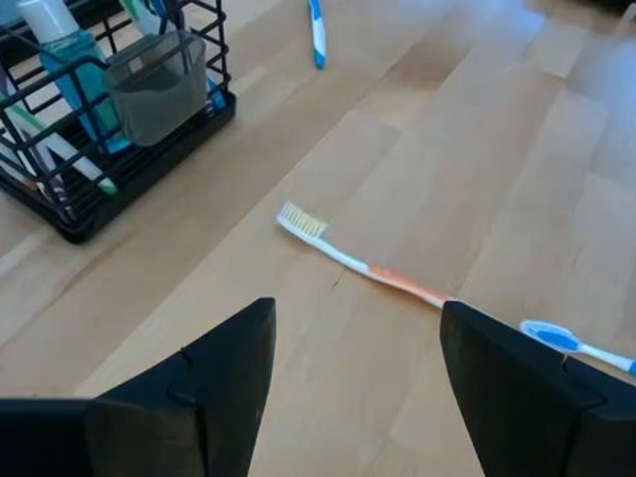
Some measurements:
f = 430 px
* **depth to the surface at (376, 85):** 37.9 centimeters
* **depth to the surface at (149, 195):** 28.6 centimeters
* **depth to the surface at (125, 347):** 22.8 centimeters
